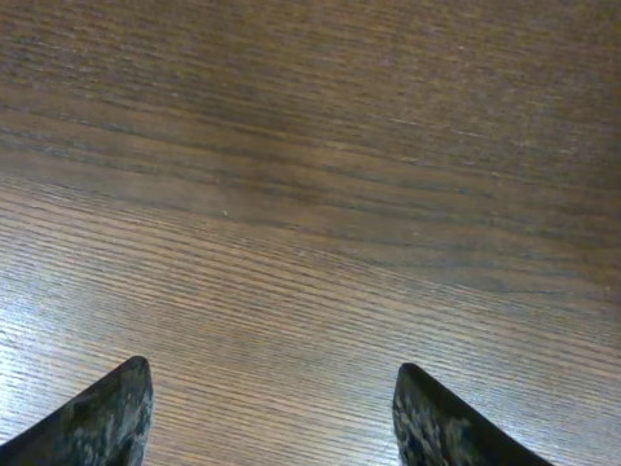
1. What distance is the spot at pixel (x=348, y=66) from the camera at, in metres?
~0.131 m
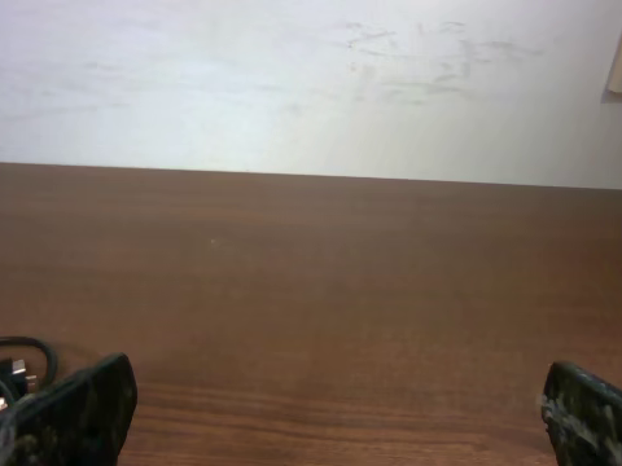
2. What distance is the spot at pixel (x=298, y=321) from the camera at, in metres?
~0.360 m
